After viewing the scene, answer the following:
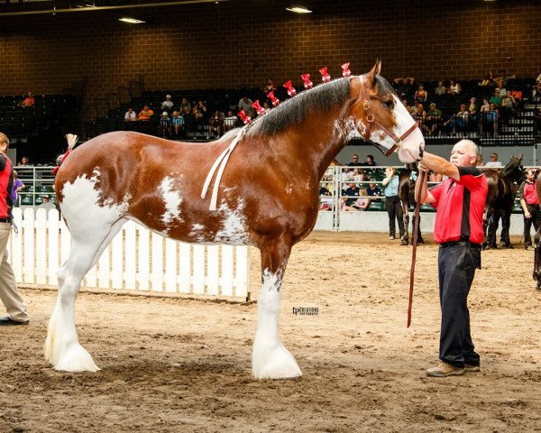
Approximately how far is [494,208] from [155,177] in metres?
12.8

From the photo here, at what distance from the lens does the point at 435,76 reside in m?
29.8

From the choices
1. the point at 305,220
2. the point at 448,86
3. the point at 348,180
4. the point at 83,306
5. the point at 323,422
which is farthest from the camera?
the point at 448,86

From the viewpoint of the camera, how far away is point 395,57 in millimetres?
30391

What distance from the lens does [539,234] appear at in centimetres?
1123

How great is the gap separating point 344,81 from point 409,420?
8.69ft

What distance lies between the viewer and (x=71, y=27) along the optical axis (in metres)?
35.2

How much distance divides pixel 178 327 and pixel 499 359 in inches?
133

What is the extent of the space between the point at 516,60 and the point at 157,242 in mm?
21937

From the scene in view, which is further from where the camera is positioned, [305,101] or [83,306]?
[83,306]

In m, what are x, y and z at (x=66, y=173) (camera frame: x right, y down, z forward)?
(-1.64, -0.34, 6.31)

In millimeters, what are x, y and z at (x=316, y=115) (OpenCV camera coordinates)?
(363, -793, 6137)

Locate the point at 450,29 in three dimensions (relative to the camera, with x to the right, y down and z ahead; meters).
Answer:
(6.77, -7.04, 29.53)

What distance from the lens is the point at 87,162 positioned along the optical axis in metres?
6.26

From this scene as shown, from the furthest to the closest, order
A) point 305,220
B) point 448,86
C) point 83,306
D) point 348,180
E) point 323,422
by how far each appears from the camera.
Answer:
point 448,86 > point 348,180 > point 83,306 > point 305,220 > point 323,422

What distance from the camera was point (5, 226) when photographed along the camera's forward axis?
8109 millimetres

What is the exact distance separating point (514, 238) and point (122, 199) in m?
15.9

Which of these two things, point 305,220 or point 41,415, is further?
point 305,220

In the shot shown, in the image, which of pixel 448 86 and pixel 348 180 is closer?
pixel 348 180

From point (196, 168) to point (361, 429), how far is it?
251 centimetres

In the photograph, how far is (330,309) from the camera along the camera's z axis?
9539 millimetres

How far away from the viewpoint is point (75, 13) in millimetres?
35125

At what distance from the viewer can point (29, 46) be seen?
35875 millimetres
